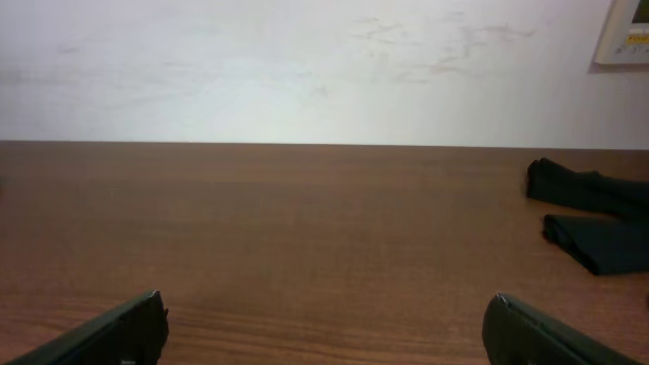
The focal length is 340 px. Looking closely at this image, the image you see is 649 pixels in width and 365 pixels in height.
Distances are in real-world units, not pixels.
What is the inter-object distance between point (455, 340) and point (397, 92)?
41.0cm

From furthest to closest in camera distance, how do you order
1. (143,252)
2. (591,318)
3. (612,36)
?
(612,36) → (143,252) → (591,318)

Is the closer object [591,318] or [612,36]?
[591,318]

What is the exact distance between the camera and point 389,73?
56.2 cm

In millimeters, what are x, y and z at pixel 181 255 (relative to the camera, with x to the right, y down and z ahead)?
(-157, 80, 374)

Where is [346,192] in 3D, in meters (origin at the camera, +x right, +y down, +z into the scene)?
(0.031, 0.013, 0.482)

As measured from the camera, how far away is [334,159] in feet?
1.892

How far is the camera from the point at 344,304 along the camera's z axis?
1.017 feet

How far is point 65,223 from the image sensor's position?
0.434m

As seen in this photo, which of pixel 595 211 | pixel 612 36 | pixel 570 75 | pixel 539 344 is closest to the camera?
pixel 539 344

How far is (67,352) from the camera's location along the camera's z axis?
0.060 meters

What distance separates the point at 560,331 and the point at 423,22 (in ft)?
1.770

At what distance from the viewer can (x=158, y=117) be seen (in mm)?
645

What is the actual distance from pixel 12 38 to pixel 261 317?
69.1 cm

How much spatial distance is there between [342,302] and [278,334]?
6.4 cm

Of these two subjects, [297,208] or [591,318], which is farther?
[297,208]

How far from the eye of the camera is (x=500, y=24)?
512 mm

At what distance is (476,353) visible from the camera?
0.862ft

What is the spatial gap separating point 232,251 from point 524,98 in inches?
20.19

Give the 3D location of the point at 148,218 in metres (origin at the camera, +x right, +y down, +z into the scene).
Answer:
(-0.226, 0.046, 0.438)

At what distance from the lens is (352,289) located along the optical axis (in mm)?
325

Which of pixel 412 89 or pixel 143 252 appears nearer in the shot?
pixel 143 252

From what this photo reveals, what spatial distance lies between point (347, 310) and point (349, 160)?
0.308m
